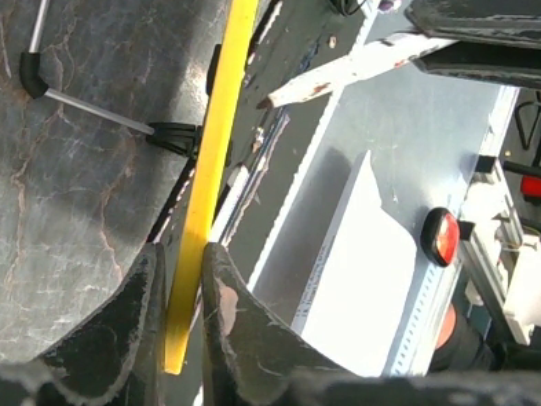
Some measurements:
Would you say the point at column 445, row 212 or the point at column 66, row 94 is farther from the camera? Answer: point at column 445, row 212
Is the point at column 508, row 347 nearer the camera than the point at column 90, row 15, or is it the reverse? Answer: point at column 90, row 15
62 inches — is the point at column 518, row 307 closer than that to the camera? Answer: Yes
